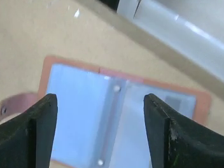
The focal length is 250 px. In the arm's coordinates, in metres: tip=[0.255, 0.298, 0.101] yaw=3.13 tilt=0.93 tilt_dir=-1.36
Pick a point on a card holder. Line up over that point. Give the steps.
Card holder: at (85, 136)
Where the gripper would land: (126, 90)
Offset right in the image: about -0.038 m
Offset up in the image: about -0.043 m
Image right, in the arm's axes = (cos(yaw), sin(yaw)) = (cos(3.13), sin(3.13)) = (-1.000, 0.012)
Image up, in the arm's axes = (-sin(yaw), cos(yaw)) = (-0.012, -1.000)
Move = offset right * image right + offset up * image up = -0.038 * (-1.000, 0.012) + (-0.043) * (-0.012, -1.000) = (0.039, 0.043) m
Goal = tip + move = (0.255, 0.298) + (0.039, 0.043) = (0.294, 0.341) m
Distance to move = sqrt(0.039^2 + 0.043^2) = 0.058 m
Lined up before the move (within 0.02 m)? 0.058 >= 0.02, so no
